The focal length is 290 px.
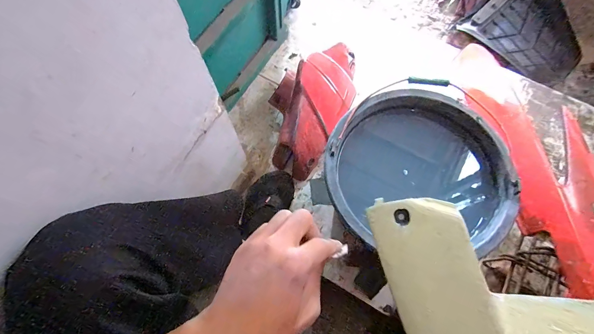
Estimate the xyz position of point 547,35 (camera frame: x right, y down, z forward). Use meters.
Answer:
(0.734, -0.386, 0.864)

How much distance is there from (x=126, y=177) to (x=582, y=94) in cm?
118.9

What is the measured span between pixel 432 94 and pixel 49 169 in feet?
1.86

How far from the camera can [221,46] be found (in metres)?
0.63

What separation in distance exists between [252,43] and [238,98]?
0.15m

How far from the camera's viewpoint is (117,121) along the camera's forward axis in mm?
273

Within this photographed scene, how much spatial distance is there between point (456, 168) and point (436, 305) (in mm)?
413

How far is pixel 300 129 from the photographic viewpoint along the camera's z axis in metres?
0.66

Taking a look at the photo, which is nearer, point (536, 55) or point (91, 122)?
point (91, 122)

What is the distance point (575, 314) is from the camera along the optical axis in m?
0.17

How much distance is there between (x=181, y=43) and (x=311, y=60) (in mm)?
386

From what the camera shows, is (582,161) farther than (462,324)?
Yes

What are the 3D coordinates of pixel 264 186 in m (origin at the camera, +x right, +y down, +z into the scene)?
(-0.081, 0.048, 0.708)

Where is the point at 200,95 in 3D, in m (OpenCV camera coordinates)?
(-0.128, -0.094, 0.375)

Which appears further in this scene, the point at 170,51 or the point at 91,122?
the point at 170,51

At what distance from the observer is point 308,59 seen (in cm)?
64.0

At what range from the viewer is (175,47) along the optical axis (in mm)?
299

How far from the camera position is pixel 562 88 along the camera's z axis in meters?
0.89

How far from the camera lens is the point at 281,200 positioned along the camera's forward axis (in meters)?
0.71

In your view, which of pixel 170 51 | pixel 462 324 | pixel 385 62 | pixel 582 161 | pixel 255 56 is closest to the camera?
pixel 462 324

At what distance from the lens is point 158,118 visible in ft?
1.07

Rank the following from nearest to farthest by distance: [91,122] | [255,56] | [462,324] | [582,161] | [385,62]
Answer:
1. [462,324]
2. [91,122]
3. [582,161]
4. [255,56]
5. [385,62]

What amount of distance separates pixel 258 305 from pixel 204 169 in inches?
12.53
